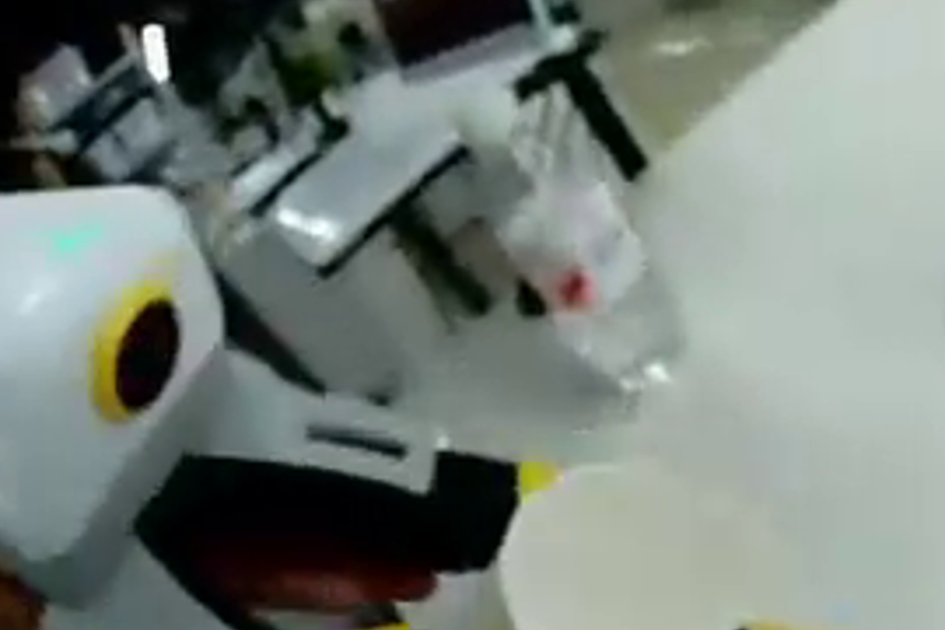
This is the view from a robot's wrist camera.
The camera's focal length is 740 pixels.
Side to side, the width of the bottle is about 5.9 centimetres.
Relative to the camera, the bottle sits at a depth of 34.7 centimetres.
